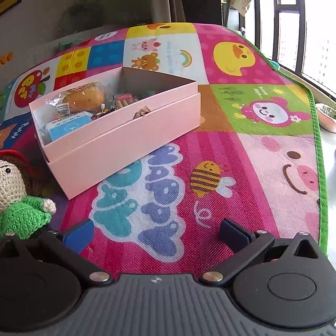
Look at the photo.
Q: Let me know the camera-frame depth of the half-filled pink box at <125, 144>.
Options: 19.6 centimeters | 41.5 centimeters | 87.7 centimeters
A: 19.6 centimeters
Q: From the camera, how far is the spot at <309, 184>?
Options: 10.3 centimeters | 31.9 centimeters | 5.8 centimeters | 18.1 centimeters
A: 18.1 centimeters
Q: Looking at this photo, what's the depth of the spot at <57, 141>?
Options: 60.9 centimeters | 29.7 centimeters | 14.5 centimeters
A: 14.5 centimeters
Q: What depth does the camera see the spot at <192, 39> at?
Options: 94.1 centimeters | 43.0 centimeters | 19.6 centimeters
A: 43.0 centimeters
